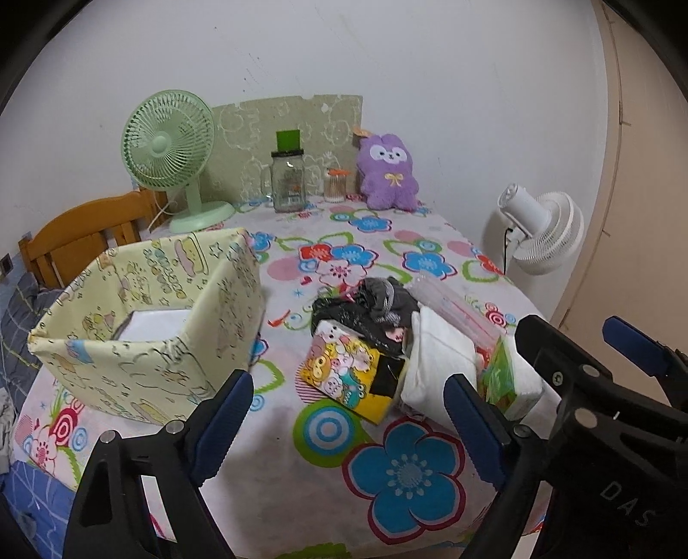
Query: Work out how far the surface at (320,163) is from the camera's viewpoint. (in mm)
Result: Approximately 634 mm.
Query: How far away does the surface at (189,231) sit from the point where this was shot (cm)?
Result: Its depth is about 50.4 cm.
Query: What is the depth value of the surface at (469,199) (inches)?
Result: Looks like 29.1 in.
